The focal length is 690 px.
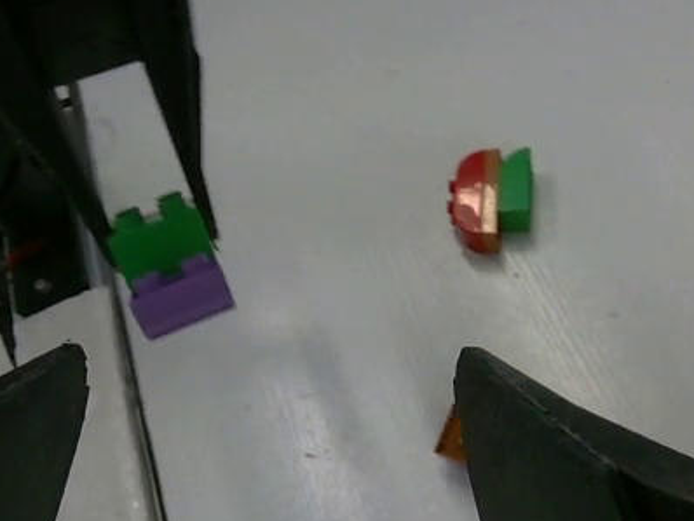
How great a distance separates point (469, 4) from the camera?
56.9 cm

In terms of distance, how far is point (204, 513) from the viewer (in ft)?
1.478

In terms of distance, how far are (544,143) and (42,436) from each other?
438 millimetres

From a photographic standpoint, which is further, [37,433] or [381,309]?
[381,309]

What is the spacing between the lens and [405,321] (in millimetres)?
469

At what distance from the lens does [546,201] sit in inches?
18.76

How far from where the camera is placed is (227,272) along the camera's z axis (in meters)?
0.527

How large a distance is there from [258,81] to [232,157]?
0.259 ft

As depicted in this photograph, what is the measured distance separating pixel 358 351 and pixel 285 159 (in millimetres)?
178

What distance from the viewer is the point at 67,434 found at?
0.134 m

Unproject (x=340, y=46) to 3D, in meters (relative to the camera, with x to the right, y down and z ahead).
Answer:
(-0.006, -0.183, 0.591)

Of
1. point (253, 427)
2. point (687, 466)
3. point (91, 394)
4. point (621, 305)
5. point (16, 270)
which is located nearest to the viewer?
point (687, 466)

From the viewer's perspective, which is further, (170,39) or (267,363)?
(267,363)

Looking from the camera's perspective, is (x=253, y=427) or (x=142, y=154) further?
(x=142, y=154)

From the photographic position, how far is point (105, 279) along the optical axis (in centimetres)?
55.6

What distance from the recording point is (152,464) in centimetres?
48.1

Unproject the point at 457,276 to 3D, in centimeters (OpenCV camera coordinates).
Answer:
(7.4, 1.1, 47.2)

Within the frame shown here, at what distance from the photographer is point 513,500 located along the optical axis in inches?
4.39

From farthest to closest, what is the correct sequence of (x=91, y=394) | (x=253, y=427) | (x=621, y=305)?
(x=91, y=394) > (x=253, y=427) > (x=621, y=305)

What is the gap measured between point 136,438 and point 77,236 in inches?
7.55

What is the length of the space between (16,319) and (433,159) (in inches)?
14.55

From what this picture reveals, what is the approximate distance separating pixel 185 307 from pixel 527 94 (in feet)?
1.232

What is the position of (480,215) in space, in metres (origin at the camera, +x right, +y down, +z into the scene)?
(0.085, -0.029, 0.451)
